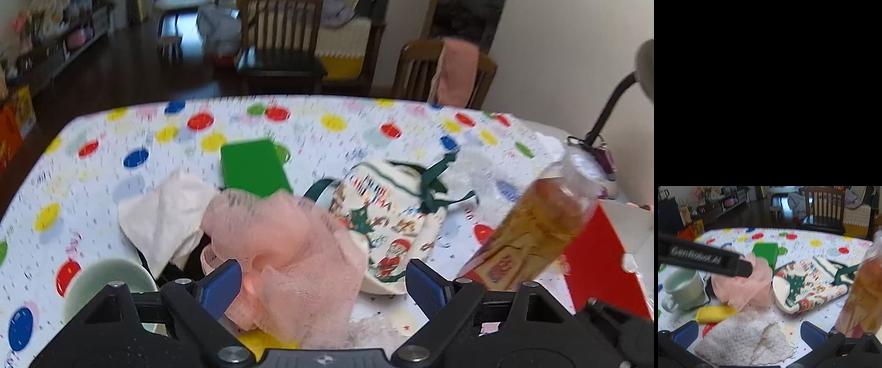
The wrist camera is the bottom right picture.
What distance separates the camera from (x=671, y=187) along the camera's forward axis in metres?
2.005

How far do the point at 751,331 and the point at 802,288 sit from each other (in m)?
0.157

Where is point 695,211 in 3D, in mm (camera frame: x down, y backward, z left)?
(-1266, -2571, 1367)

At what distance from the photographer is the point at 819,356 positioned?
2.72 inches

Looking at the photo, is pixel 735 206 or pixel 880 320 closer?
pixel 880 320

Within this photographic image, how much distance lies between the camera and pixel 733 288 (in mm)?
245

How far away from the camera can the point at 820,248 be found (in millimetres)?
459

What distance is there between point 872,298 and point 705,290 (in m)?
0.330

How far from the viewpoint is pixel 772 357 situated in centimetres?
21.9

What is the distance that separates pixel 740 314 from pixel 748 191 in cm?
462.6

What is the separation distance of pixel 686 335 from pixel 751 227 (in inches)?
104.96

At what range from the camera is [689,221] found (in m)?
2.272

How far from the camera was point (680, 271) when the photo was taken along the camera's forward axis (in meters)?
0.323

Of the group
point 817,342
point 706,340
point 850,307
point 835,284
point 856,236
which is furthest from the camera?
point 856,236

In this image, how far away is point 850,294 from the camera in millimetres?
188

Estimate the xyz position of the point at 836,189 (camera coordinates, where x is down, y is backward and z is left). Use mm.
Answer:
(-899, -1353, -708)

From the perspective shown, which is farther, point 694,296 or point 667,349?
point 694,296

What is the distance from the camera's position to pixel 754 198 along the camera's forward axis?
13.950ft

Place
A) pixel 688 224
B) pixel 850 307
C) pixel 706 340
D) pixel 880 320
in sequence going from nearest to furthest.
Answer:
pixel 880 320
pixel 850 307
pixel 706 340
pixel 688 224

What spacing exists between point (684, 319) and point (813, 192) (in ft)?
5.537

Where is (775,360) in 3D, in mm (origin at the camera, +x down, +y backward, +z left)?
(128, -218, -12)

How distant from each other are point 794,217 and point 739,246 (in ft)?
7.142

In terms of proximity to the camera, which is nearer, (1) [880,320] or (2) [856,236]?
(1) [880,320]
